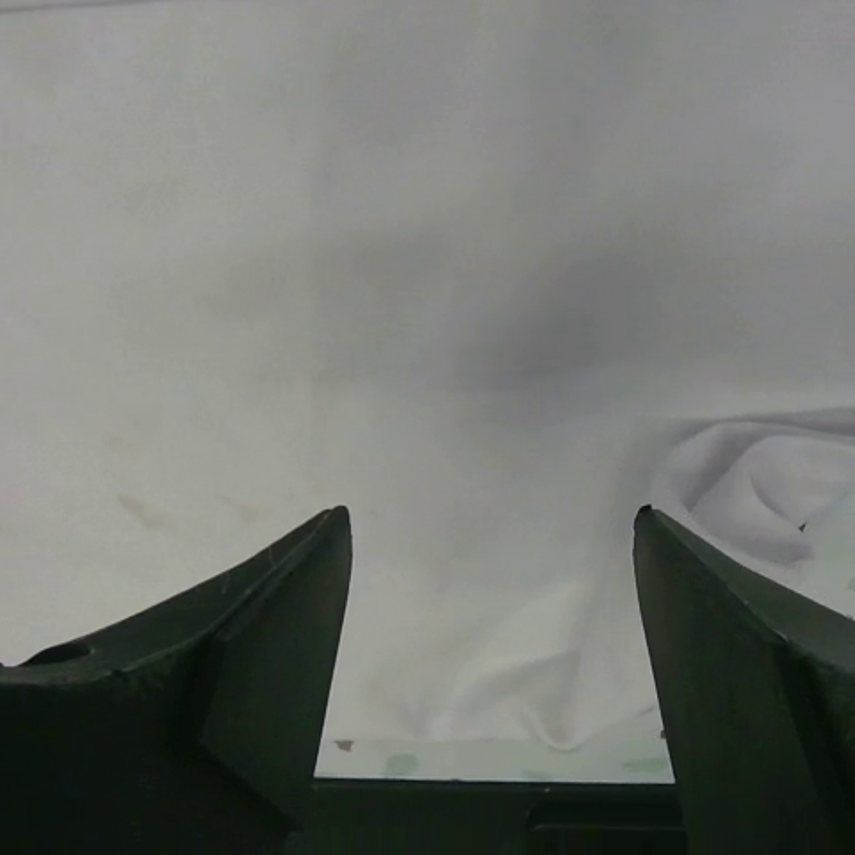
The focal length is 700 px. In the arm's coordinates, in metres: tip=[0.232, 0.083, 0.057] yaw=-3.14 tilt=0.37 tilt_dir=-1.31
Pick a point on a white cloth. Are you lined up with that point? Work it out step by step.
White cloth: at (485, 275)
Where the gripper would land: (510, 413)
Error right in the picture ≈ -0.007 m
Error up in the picture ≈ 0.039 m
Picture right, in the arm's axes = (cos(yaw), sin(yaw)) = (cos(-3.14), sin(-3.14)) = (-1.000, -0.002)
Picture up, in the arm's axes = (-sin(yaw), cos(yaw)) = (0.002, -1.000)
Move = error right · picture right + error up · picture up = -0.007 · (-1.000, -0.002) + 0.039 · (0.002, -1.000) = (0.007, -0.039) m
Target = tip + move = (0.232, 0.083) + (0.007, -0.039) = (0.239, 0.044) m
Distance to move = √(0.007² + (-0.039)²) = 0.040 m
Lined up (within 0.02 m)? 0.040 ≥ 0.02, so no
